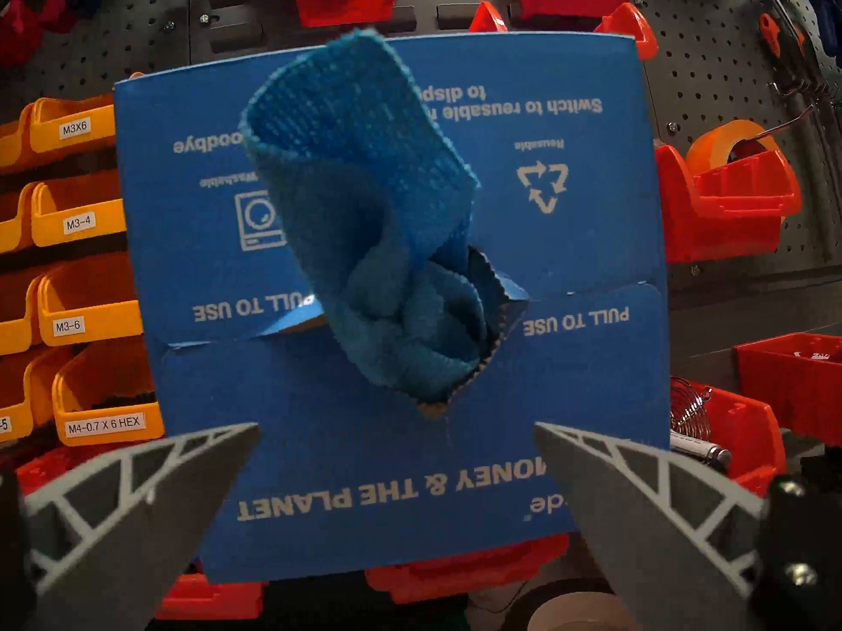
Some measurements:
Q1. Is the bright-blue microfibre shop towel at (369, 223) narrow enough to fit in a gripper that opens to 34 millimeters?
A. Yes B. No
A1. B

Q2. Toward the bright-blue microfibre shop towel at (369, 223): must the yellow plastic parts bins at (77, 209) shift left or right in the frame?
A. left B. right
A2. B

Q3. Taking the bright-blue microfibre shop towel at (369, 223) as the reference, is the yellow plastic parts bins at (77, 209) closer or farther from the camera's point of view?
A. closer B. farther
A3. B

